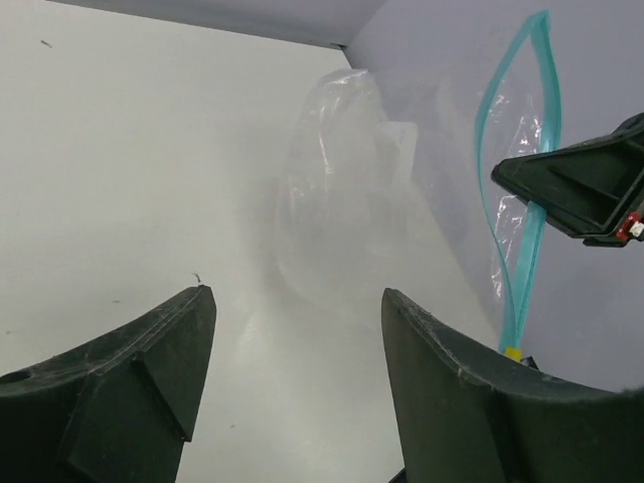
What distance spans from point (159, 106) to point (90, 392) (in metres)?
0.553

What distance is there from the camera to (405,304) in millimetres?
123

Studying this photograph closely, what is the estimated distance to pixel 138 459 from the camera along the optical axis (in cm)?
8.6

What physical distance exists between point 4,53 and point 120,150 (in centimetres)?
15.2

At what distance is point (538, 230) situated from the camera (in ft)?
1.037

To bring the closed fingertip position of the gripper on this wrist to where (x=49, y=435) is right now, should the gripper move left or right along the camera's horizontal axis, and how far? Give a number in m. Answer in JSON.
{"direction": "left", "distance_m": 0.028}

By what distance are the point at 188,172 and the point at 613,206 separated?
1.434ft

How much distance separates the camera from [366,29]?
0.894m

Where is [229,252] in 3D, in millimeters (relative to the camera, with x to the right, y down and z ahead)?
(-110, 13, 520)

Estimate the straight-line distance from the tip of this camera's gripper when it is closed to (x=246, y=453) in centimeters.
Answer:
34.3

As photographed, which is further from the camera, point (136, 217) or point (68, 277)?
point (136, 217)

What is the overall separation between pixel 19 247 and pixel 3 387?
15.54 inches

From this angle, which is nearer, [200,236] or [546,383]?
[546,383]

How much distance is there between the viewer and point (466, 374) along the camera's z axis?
2.98 inches

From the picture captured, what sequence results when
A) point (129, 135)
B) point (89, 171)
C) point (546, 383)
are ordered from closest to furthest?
point (546, 383) < point (89, 171) < point (129, 135)

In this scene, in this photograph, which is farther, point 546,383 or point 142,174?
point 142,174

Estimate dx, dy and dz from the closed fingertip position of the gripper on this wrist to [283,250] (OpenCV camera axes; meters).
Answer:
(-0.042, -0.007, 0.422)

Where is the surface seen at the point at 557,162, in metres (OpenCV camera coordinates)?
(0.166, -0.056, 0.311)

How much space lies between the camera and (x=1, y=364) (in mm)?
339

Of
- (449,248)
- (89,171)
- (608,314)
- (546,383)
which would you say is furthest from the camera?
(449,248)

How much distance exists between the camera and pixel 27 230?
0.395 metres

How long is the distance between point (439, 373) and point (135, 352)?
5.9cm

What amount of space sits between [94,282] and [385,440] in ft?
1.256

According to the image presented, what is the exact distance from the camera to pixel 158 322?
0.105 meters

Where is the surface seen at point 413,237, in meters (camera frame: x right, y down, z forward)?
(0.157, -0.006, 0.761)

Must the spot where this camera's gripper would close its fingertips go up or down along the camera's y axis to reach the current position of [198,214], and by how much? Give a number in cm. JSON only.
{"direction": "up", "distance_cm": 5.0}

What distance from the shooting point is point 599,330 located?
717 mm
